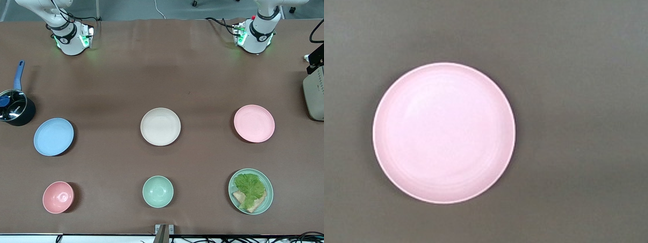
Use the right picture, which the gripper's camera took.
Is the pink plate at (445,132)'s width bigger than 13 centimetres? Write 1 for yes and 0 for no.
1

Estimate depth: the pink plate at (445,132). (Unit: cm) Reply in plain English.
The pink plate at (445,132) has a depth from the camera of 64.8 centimetres.

